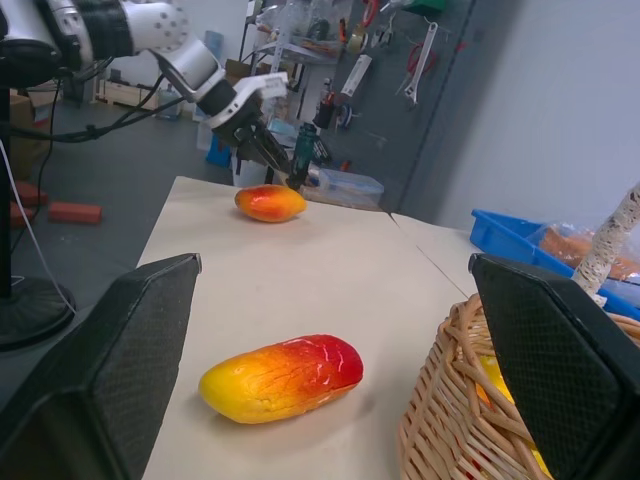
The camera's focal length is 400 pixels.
- need distance pixel (313, 417) to pixel (252, 360)
Use cm. Roughly is fine. Tell me briefly.
- The 3D distance between pixel (313, 417) and pixel (252, 360) comes to 6cm.
- I'd like to know which is nearer the camera: pixel (267, 404) or pixel (24, 57). Tell me briefly.
- Of pixel (267, 404) and pixel (24, 57), nearest the camera position is pixel (267, 404).
- the camera and pixel (345, 441) less than 10cm apart? Write 1 for yes and 0 for no.
- 0
- Work out how far pixel (630, 392) is from the camera's viewpoint. Use cm. Roughly is fine. Tell me briefly.
- The distance between the lens and pixel (630, 392) is 5cm.
- does pixel (252, 360) sit further than 10cm away from the lens
Write 1 for yes and 0 for no.
- 1
- Any idea how far pixel (345, 441) is from pixel (267, 404) (cm)? Roughly is fine. Tell me briefly.
- From pixel (345, 441) to pixel (267, 404) it is 7cm.
